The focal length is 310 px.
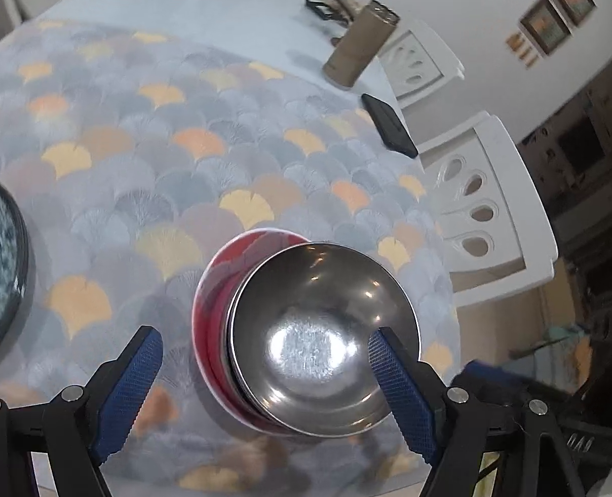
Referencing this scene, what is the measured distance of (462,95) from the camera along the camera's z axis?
1.163m

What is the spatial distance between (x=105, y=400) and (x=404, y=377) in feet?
0.288

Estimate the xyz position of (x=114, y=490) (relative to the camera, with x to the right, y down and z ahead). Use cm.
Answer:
(-13.6, 18.7, 14.8)

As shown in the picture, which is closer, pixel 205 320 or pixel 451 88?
pixel 205 320

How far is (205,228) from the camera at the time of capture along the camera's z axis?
273 millimetres

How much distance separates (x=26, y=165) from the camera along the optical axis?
0.199 m

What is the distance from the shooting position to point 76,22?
0.296 m

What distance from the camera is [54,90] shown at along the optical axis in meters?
0.240

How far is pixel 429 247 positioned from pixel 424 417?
1.251 feet

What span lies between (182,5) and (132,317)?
611mm

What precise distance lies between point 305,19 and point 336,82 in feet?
1.077

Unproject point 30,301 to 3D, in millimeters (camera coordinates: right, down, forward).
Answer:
(-209, 43, 167)

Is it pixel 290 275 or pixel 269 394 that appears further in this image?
pixel 290 275

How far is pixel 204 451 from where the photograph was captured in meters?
0.195

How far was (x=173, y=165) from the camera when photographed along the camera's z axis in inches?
11.11

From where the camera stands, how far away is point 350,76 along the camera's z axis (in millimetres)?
516

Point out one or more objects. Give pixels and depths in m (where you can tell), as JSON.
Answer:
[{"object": "steel bowl", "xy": [322, 340]}, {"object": "red bowl", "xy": [216, 294], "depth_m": 0.187}]

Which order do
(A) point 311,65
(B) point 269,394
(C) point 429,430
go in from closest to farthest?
(C) point 429,430 < (B) point 269,394 < (A) point 311,65
